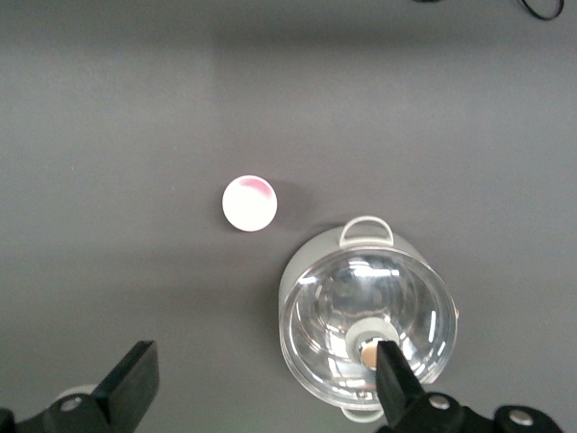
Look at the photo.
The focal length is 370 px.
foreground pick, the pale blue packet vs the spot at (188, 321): not in view
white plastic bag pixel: no white plastic bag visible
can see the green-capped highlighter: NO
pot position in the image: (369, 322)
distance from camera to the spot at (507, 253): 61.9 cm
